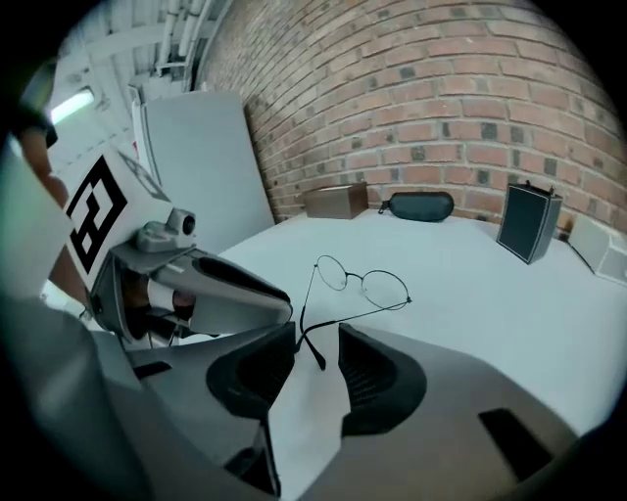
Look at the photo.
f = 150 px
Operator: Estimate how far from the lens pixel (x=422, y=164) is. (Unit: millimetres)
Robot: 322mm
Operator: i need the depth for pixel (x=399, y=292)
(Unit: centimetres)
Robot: 17.8cm
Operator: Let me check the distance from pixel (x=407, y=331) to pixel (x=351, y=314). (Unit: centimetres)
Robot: 6.7cm
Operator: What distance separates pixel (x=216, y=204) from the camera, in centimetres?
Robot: 61.9cm
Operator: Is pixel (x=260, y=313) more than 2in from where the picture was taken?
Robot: Yes
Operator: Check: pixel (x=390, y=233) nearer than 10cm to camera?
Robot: No
